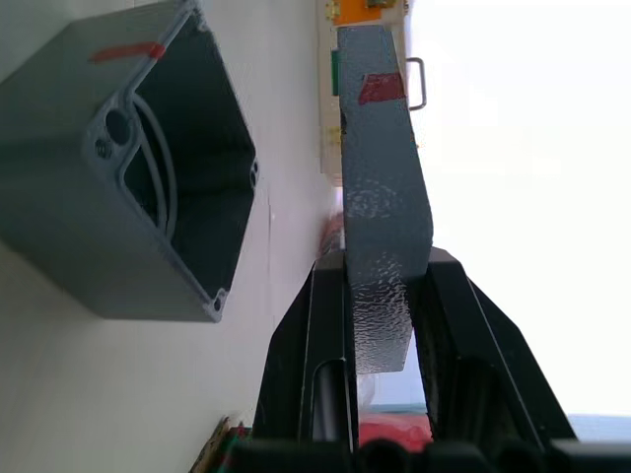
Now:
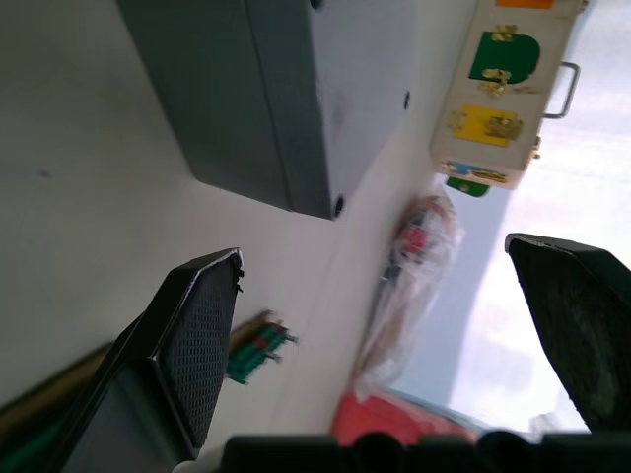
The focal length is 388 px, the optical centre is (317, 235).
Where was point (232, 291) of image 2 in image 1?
on the gripper
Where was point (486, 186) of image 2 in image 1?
hidden
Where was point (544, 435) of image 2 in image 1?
on the gripper
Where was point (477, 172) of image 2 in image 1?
hidden
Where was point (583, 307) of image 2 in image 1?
on the gripper
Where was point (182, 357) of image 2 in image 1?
on the gripper
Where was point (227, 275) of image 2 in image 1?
on the gripper
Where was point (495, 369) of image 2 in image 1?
hidden
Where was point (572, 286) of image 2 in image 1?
on the gripper
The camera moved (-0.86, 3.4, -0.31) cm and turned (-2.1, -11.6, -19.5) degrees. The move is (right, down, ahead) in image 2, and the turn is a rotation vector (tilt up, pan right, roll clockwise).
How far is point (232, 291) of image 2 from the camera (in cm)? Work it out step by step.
Match in image 1: it moves with the camera, so can't triangulate
Estimated depth: about 10.1 cm
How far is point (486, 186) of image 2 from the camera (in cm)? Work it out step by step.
Match in image 1: hidden, so can't triangulate
Estimated depth: about 61.8 cm
